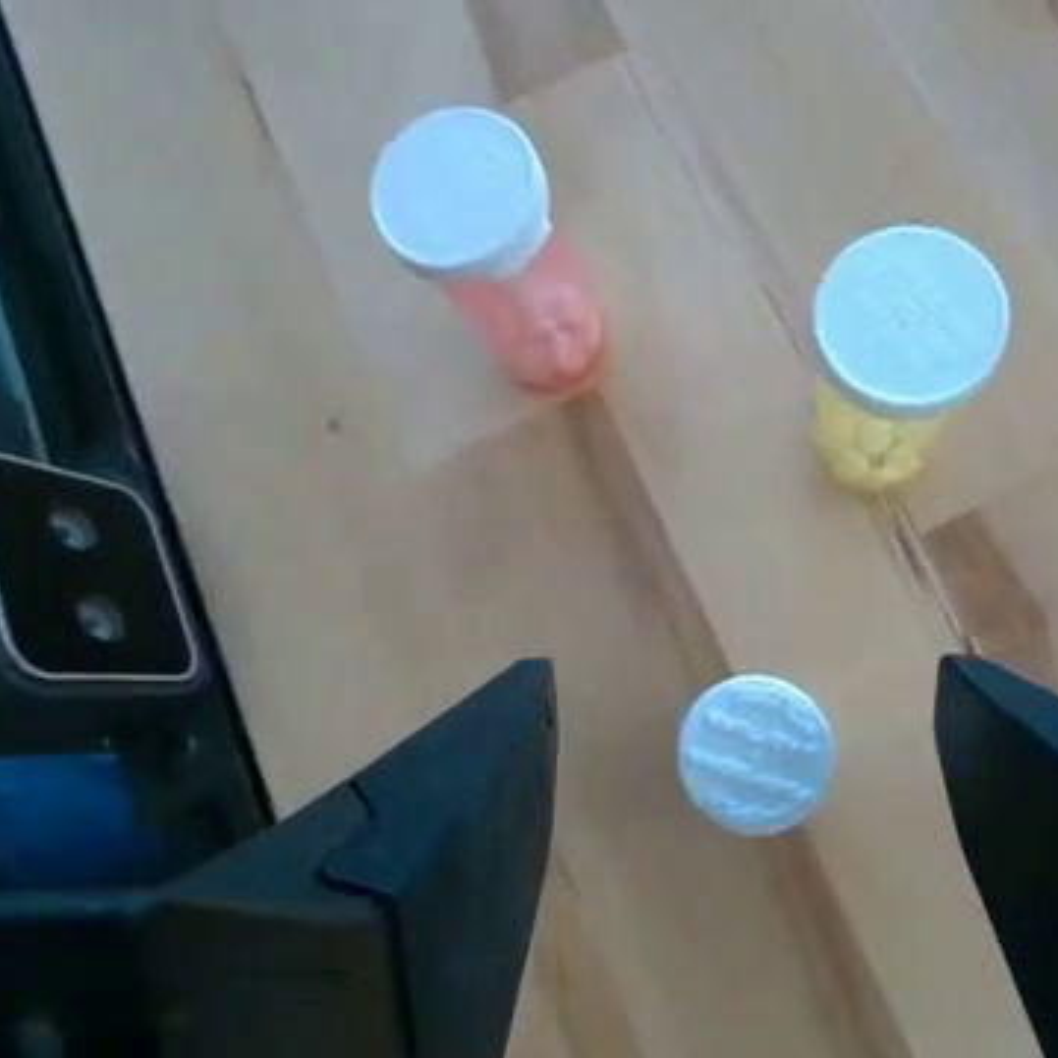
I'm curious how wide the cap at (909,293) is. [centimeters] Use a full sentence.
Edge to edge, the cap at (909,293) spans 2.6 cm.
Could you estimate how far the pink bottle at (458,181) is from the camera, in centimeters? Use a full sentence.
The camera sees the pink bottle at (458,181) at a depth of 14.1 cm.
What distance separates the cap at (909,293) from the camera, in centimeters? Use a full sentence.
From the lens, the cap at (909,293) is about 12.9 cm away.
